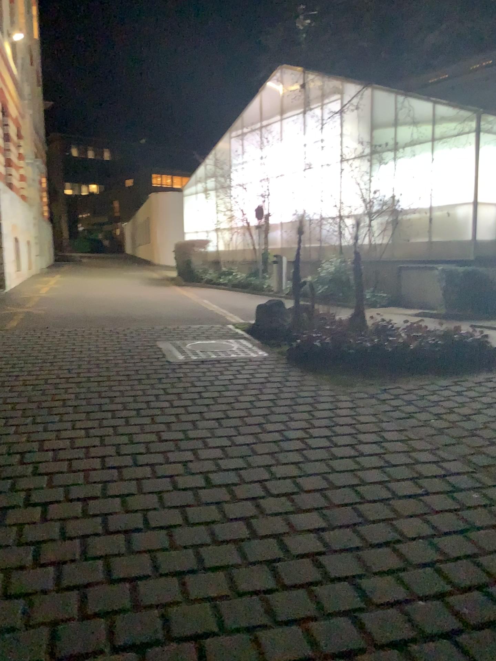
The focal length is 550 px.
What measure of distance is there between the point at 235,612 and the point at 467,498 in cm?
158

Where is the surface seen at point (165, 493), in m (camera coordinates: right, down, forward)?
(-0.45, 0.94, 3.04)

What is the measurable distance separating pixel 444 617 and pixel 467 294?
3123 mm

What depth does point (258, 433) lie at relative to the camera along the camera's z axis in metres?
4.01

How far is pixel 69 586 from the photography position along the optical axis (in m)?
2.21

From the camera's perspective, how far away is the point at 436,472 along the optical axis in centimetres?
335

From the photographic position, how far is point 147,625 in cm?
200

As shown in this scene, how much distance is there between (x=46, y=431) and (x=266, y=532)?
6.65ft

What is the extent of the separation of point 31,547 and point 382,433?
2507 mm

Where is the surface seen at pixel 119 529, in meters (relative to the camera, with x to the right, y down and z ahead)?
(-0.62, 1.00, 2.64)

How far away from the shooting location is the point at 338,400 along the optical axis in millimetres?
4859

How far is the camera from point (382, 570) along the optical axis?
237 centimetres

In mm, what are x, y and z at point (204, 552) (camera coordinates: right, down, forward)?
(-193, 1036, 2471)

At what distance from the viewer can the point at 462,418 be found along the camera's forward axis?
4324 mm

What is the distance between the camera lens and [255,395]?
497 cm

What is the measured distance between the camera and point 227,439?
12.8ft

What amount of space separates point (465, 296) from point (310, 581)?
125 inches
